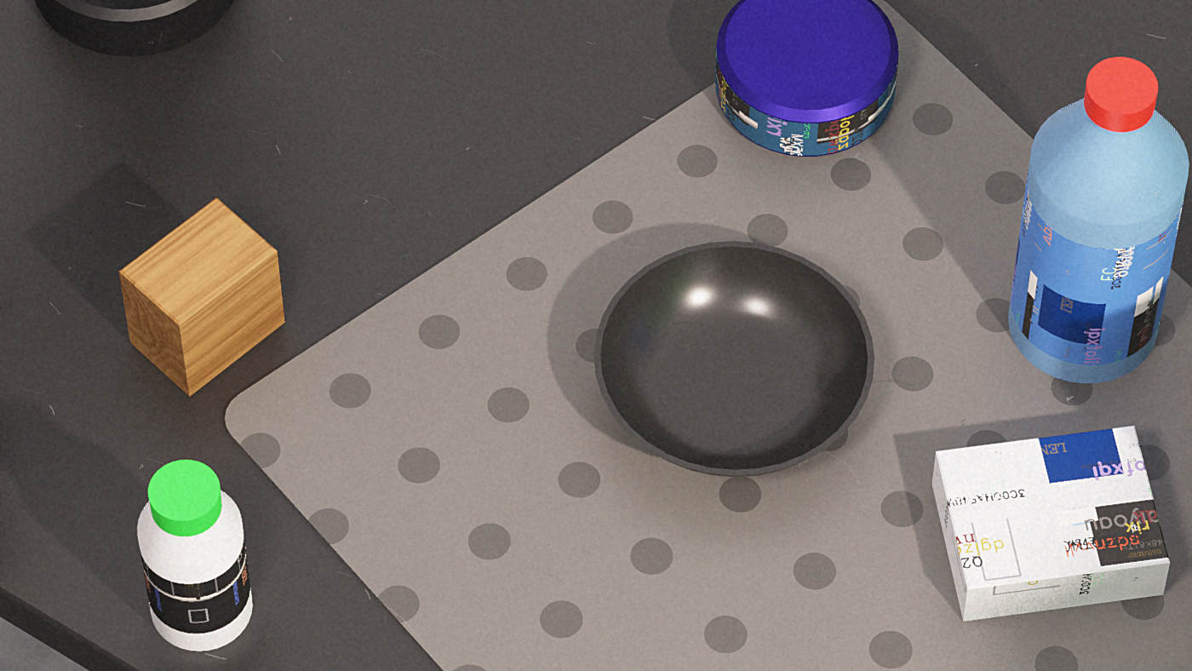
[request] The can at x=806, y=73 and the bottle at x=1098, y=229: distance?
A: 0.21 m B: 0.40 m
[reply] A
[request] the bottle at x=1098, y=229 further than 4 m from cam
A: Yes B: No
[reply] B
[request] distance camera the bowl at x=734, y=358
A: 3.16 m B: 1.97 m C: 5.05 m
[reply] B
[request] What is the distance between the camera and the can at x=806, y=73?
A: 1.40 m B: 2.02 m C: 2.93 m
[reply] B
